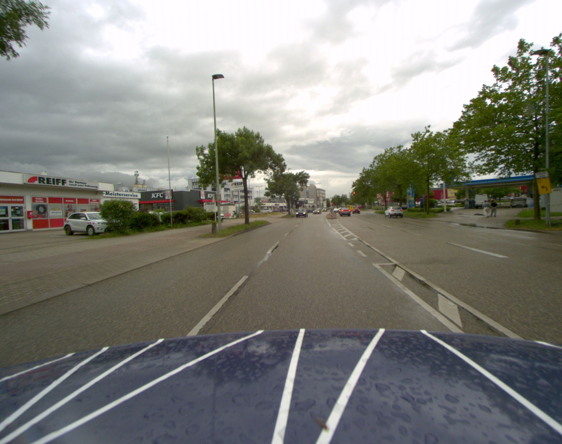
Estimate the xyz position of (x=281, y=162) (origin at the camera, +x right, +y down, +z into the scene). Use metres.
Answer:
(0.17, -5.40, 21.30)

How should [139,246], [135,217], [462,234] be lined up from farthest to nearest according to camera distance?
[135,217]
[462,234]
[139,246]

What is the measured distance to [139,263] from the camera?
8271 millimetres

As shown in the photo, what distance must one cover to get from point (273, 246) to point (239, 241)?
9.65ft

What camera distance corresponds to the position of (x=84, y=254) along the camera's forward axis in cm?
1016

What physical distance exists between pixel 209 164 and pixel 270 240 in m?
9.13

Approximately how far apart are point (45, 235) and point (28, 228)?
201 inches

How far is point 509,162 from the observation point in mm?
16098

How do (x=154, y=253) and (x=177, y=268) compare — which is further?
(x=154, y=253)

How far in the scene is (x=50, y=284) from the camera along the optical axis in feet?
20.1

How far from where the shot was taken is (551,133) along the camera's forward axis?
12200 mm

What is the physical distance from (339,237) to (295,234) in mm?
3413

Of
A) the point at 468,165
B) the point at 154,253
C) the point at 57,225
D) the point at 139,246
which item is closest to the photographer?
the point at 154,253

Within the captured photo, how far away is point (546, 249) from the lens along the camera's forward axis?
784 centimetres

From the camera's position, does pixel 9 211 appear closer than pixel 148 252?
No

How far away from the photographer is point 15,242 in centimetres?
1525

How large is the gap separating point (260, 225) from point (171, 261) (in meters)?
14.3

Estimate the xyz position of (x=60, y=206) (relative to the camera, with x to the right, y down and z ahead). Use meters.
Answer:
(-20.23, -1.52, 23.90)

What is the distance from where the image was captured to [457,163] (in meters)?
28.5

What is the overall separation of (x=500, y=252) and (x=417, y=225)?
13.1 meters

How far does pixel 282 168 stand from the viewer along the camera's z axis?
22979 millimetres

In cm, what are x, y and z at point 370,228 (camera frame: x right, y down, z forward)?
(713, 51, 1802)

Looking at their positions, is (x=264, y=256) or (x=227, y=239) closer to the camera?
(x=264, y=256)
